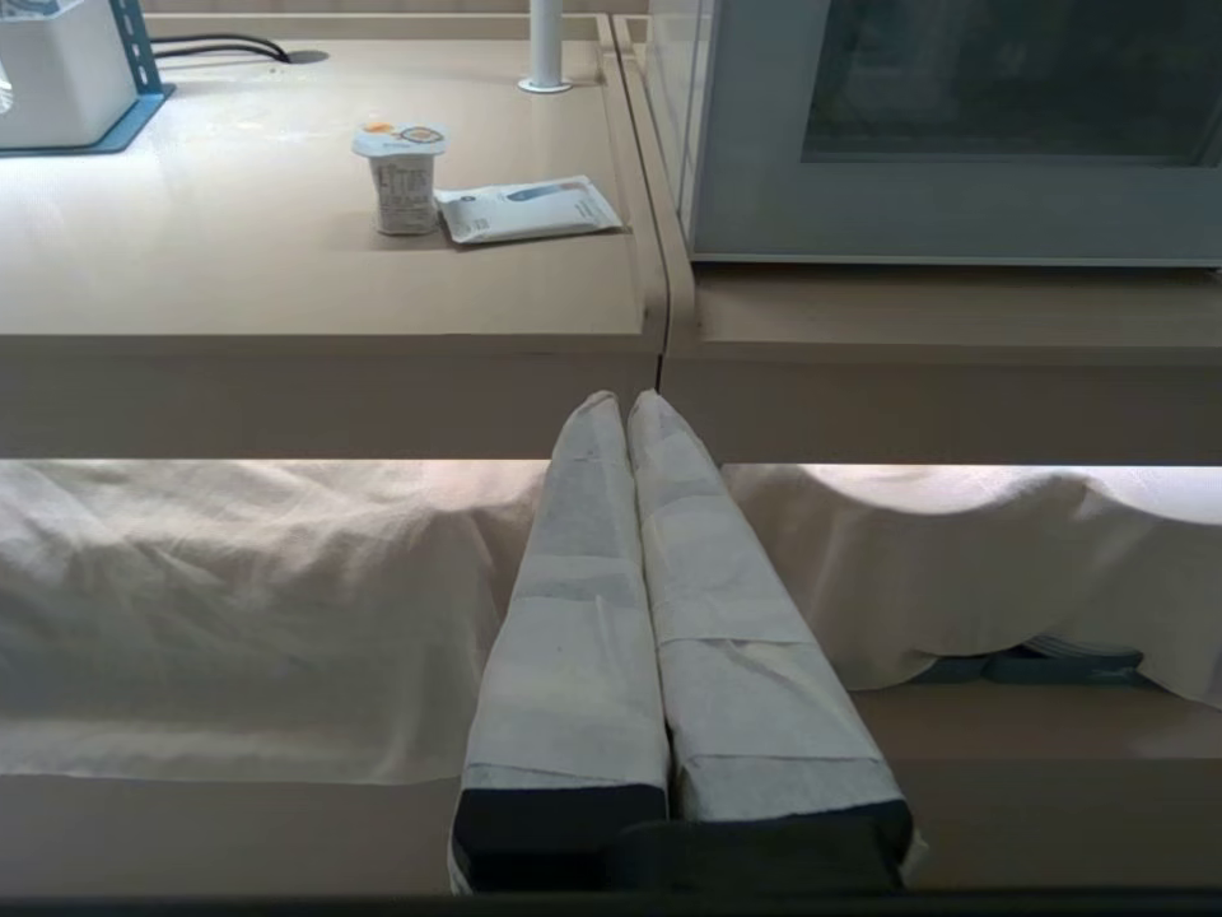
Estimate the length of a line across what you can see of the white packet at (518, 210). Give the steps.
Actual size: about 12.0 cm
Opposite edges: (444, 218), (606, 202)
Size in pixels = sqrt((606 - 444)^2 + (218 - 202)^2) = 163 px
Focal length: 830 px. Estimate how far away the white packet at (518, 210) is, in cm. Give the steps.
Depth = focal length * actual size / size in pixels = 830 * 12.0 / 163 = 61.1 cm
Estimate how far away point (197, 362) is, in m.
0.497
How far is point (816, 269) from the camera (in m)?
0.549
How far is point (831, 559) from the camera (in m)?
0.778
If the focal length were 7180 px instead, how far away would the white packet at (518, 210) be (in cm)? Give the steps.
Depth = focal length * actual size / size in pixels = 7180 * 12.0 / 163 = 528.6 cm
